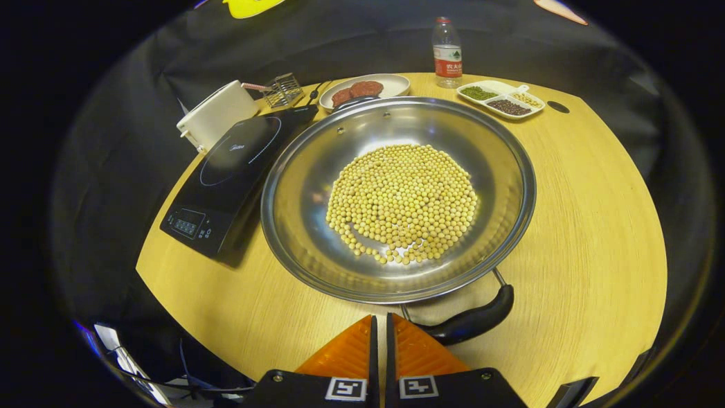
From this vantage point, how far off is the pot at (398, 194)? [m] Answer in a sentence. In camera coordinates, the pot at (398, 194) has a depth of 0.239 metres.
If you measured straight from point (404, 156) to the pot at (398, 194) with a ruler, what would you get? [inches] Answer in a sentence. The straight-line distance between point (404, 156) and the pot at (398, 194) is 2.4 inches.
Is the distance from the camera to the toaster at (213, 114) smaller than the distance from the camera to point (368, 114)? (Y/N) N
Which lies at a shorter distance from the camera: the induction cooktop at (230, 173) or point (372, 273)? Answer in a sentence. Of the induction cooktop at (230, 173) and point (372, 273), the lower depth value goes to point (372, 273).
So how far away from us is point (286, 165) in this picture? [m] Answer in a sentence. The distance between the lens and point (286, 165) is 0.241 metres.
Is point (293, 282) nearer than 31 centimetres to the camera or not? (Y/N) Y
